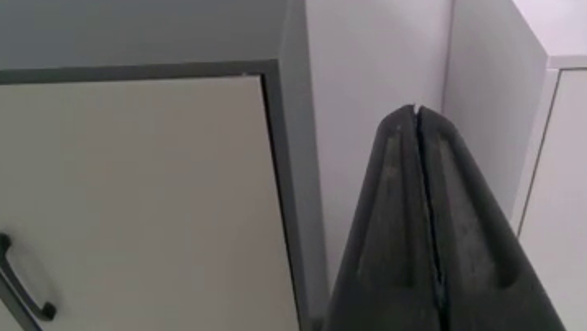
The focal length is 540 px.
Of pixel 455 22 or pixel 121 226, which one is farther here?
pixel 455 22

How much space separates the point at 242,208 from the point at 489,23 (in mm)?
255

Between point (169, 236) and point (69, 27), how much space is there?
17.0 cm

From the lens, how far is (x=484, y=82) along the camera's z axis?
464 mm

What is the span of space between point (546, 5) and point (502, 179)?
5.62 inches

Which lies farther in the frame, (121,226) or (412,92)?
(412,92)

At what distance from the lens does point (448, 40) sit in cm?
59.5

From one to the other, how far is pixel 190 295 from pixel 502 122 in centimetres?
30.8

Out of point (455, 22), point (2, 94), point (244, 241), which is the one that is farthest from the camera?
point (455, 22)

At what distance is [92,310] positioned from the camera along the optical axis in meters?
0.514

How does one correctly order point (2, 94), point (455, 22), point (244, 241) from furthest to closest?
point (455, 22), point (244, 241), point (2, 94)

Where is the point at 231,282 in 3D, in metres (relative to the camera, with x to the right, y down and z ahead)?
(-0.051, 0.101, 0.479)

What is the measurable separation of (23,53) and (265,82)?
0.156 metres

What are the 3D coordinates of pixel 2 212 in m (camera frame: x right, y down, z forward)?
(-0.214, 0.034, 0.436)

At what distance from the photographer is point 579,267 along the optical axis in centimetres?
43.7

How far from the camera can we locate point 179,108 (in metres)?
0.363

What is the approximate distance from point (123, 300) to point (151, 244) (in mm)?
82

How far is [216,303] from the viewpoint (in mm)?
501

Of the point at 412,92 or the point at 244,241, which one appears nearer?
the point at 244,241

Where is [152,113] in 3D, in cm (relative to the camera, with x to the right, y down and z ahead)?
(-9.0, -3.4, 36.6)

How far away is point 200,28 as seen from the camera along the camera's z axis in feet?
1.235

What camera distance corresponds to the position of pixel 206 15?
39.2cm

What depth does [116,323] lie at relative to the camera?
526 millimetres
